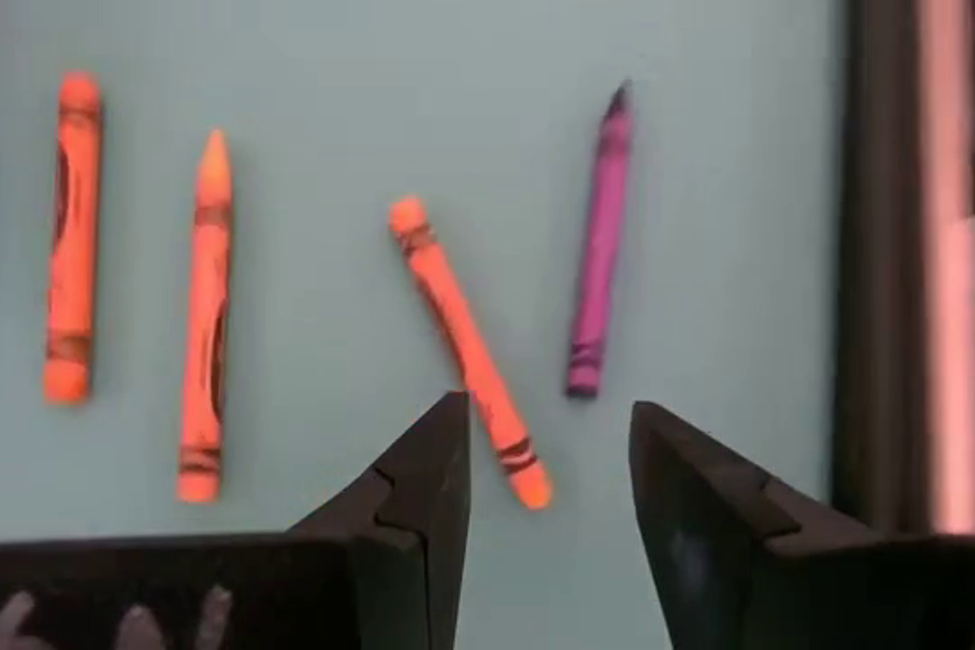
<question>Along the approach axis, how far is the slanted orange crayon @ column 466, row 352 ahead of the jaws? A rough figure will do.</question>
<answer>4 centimeters</answer>
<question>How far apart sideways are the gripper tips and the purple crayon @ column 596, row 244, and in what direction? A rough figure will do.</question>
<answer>right: 2 centimeters</answer>
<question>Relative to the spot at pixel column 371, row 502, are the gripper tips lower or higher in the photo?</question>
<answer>higher</answer>
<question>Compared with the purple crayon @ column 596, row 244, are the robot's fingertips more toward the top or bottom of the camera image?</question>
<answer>bottom</answer>
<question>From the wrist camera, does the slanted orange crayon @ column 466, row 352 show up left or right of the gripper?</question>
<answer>left</answer>
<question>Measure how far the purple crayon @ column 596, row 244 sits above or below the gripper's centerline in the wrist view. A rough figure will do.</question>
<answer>up: 2 centimeters</answer>
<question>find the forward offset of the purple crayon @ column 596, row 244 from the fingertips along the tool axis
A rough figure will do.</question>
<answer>6 centimeters</answer>
